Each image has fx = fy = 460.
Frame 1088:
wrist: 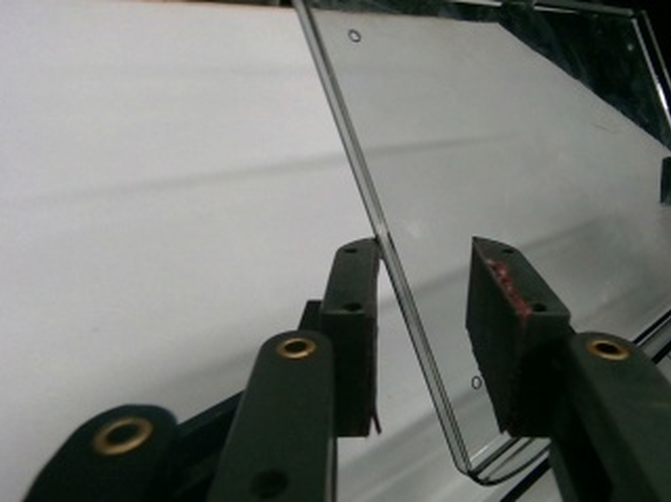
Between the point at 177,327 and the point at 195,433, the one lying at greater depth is the point at 177,327.
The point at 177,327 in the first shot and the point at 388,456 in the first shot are 12.7 cm apart.
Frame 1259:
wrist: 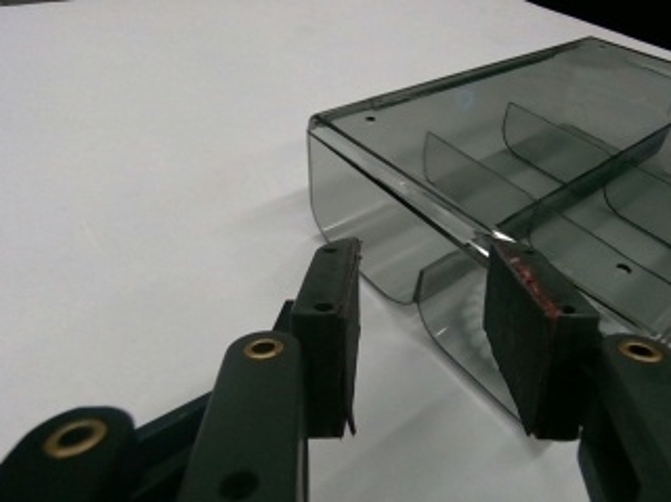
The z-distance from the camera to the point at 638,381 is 5.9 cm.
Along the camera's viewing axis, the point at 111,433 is 5.7 cm out.
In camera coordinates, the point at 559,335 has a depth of 7.0 cm.
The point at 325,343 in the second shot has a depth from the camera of 7.6 cm.
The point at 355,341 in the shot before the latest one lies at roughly 7.7 cm from the camera.
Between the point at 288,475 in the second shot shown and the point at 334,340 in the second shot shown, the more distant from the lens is the point at 334,340 in the second shot shown.
